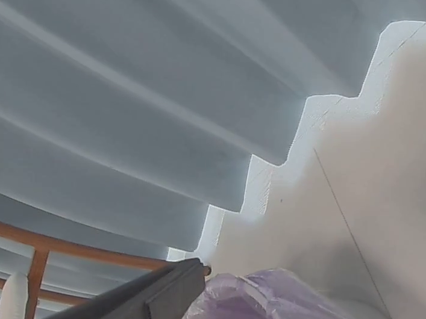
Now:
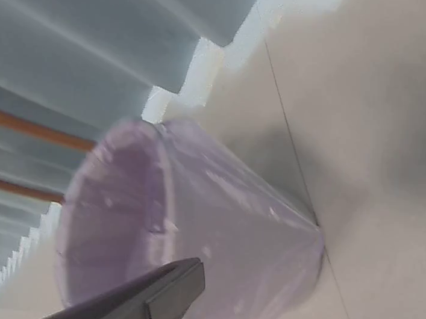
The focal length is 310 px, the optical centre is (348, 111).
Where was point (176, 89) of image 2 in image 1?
[236, 208]
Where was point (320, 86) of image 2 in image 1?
[378, 196]
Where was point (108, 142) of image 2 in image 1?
[210, 293]
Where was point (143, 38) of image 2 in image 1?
[198, 165]
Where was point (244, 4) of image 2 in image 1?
[289, 120]
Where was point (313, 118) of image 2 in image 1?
[376, 228]
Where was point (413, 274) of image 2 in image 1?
out of view
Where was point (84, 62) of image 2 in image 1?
[141, 189]
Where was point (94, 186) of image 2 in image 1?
out of view
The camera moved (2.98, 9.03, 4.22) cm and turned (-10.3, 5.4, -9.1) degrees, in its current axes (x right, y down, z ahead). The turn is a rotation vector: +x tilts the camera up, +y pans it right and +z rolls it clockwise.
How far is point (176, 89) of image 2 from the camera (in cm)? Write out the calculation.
In image 1: (236, 208)
Lens distortion: too large to triangulate
Depth ≈ 59.9 cm
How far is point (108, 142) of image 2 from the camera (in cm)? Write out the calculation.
In image 1: (210, 293)
Lens distortion: too large to triangulate
Depth ≈ 26.3 cm
